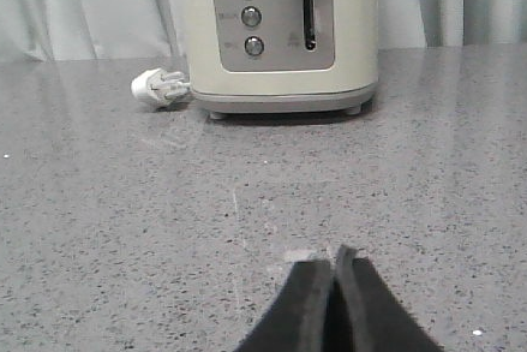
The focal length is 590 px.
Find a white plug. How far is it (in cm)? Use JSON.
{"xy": [157, 87], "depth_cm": 48.3}
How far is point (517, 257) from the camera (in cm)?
27.5
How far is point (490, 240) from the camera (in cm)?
28.9
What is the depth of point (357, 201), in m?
0.333
